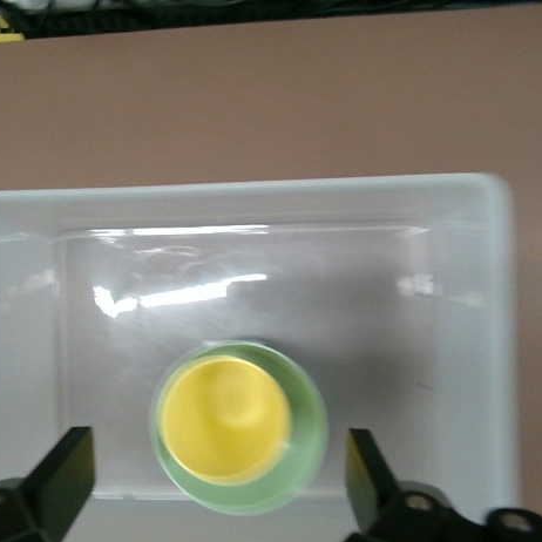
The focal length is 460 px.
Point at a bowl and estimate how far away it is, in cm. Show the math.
Position in the image: (305, 451)
Edges: (197, 501), (281, 353)
Apparent size = sqrt((281 - 197)**2 + (501 - 353)**2) = 170 px
True size ~ 11.4 cm
Depth = focal length * true size / apparent size = 460 * 11.4 / 170 = 30.8 cm
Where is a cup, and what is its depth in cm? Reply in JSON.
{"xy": [224, 418], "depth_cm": 29.6}
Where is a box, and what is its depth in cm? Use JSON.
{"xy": [11, 353], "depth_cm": 32.0}
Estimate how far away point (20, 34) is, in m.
0.386
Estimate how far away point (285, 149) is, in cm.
36.4
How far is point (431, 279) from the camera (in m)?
0.352
